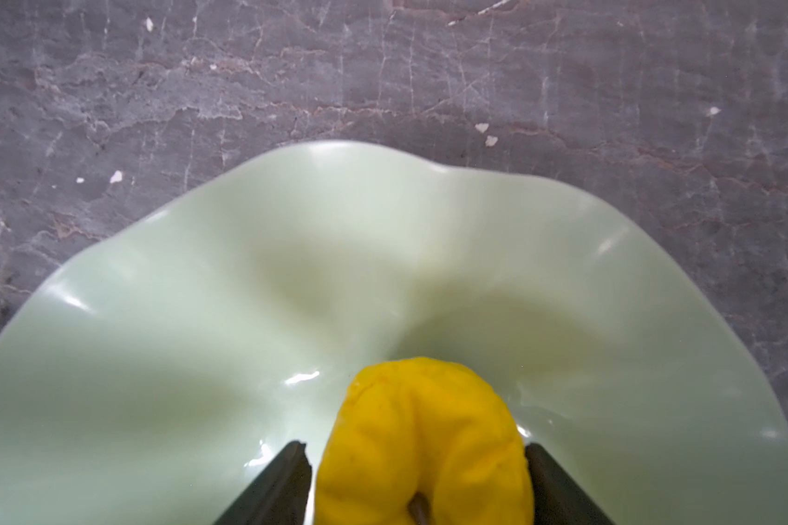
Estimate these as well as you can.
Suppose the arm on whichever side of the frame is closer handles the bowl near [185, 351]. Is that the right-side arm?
No

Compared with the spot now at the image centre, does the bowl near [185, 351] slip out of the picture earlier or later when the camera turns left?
Later

